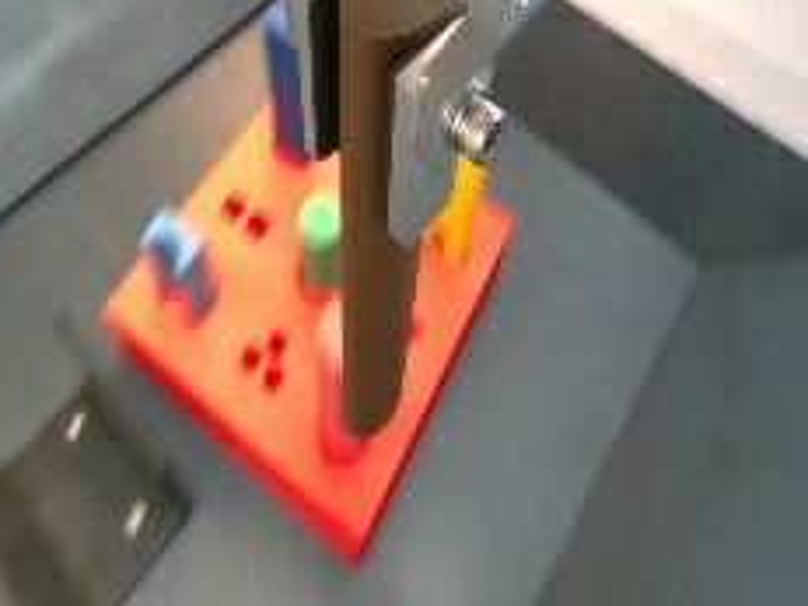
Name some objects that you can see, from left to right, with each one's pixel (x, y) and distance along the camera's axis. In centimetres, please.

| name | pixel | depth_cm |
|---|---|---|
| blue block | [176, 250] | 37.2 |
| red peg board | [246, 369] | 40.0 |
| blue block | [281, 54] | 40.1 |
| green cylinder peg | [320, 218] | 38.0 |
| yellow peg | [452, 229] | 40.5 |

